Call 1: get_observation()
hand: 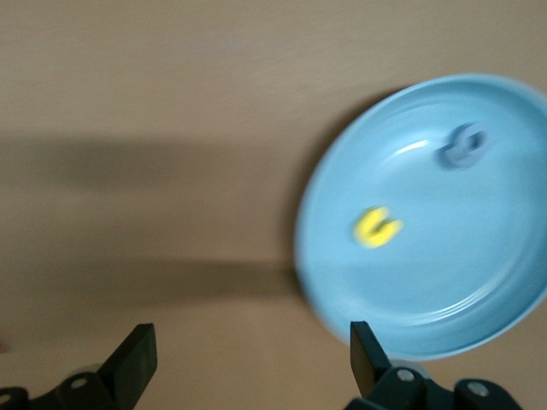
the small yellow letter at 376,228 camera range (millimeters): 229
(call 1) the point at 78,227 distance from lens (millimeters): 214
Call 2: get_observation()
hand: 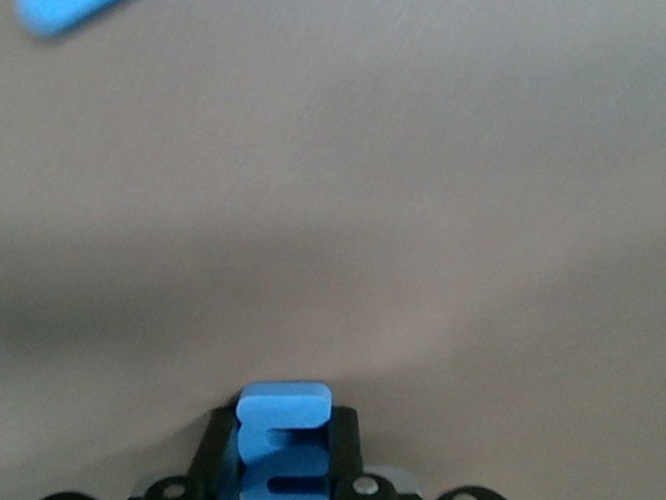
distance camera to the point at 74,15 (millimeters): 123
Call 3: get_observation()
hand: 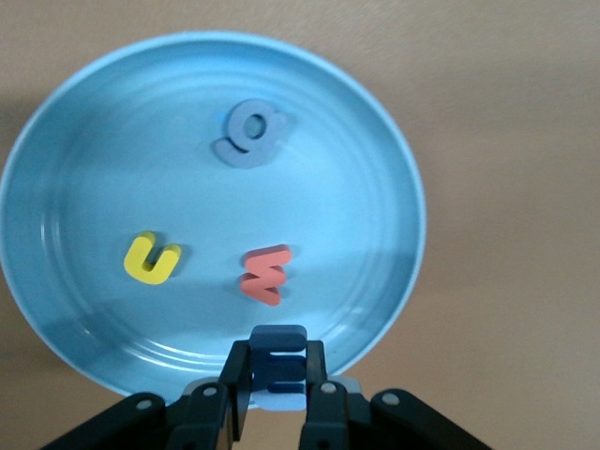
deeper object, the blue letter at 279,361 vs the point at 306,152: point at 306,152
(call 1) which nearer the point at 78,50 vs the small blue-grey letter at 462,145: point at 78,50
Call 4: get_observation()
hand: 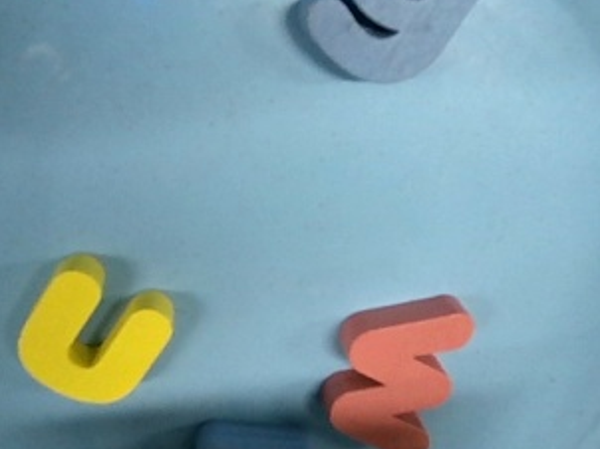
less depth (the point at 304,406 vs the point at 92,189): point at 92,189
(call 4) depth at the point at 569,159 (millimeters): 148
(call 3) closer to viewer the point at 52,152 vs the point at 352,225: point at 52,152
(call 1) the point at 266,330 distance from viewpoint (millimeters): 250
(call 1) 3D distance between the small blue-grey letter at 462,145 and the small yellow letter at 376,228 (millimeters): 79
